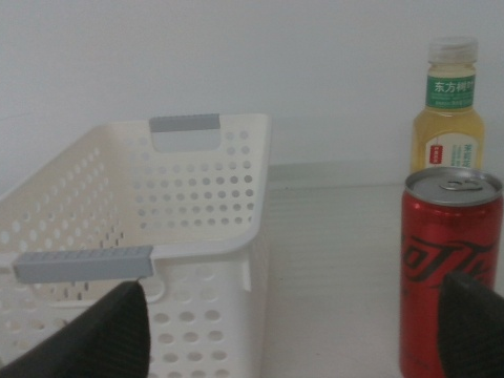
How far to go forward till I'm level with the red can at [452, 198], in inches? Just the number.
5.6

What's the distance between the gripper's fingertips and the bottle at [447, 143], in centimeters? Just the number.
34.4

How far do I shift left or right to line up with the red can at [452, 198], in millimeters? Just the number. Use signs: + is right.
+92

